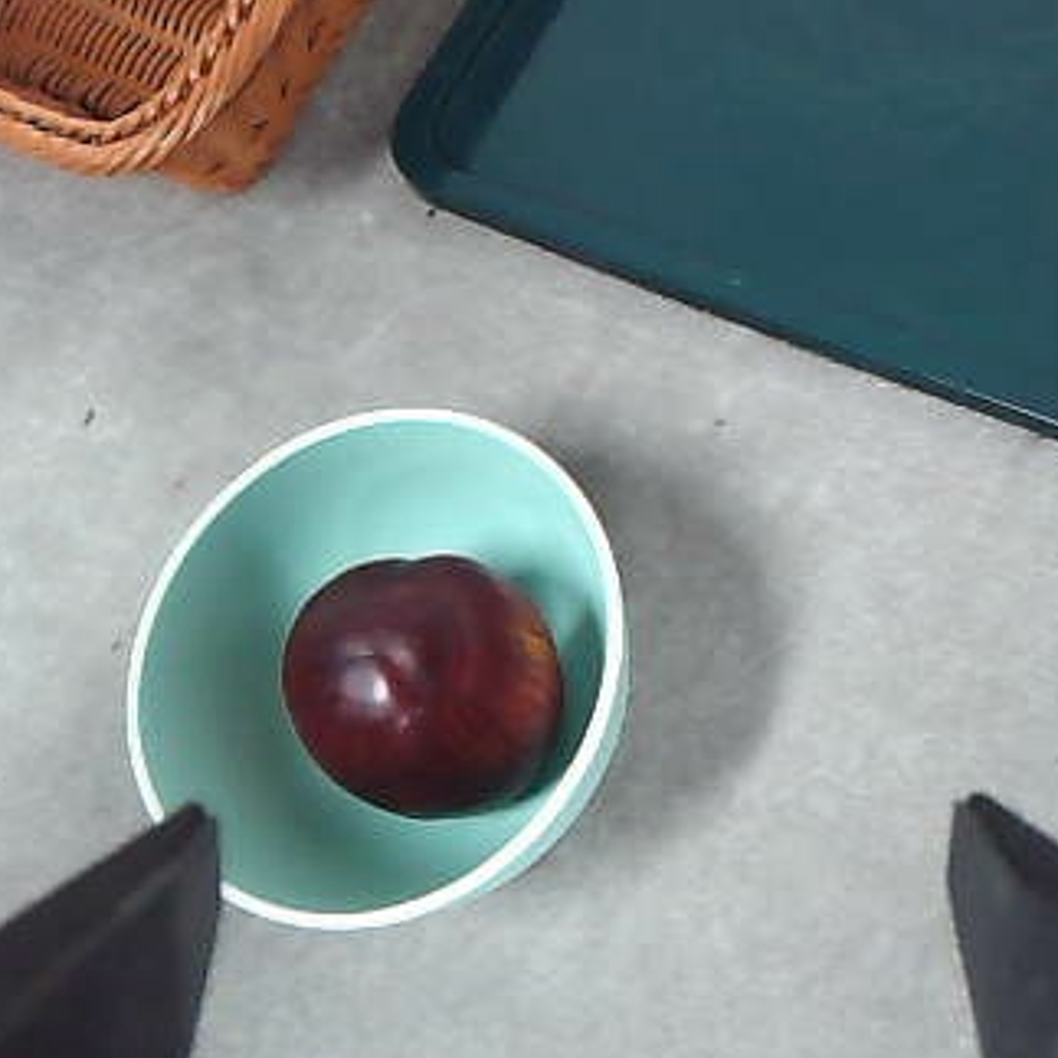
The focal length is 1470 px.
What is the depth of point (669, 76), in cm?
43.4
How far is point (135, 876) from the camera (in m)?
0.107
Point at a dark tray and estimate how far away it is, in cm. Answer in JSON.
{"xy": [1039, 135], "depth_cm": 38.9}
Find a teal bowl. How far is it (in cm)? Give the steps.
Pixel: (384, 483)
Endpoints: (378, 414), (378, 925)
Apparent size = 925 − 414 = 511 px
True size ≈ 12.5 cm
Distance = focal length × true size ÷ apparent size = 1470 × 12.5 ÷ 511 = 36.0 cm
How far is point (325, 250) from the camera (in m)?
0.452
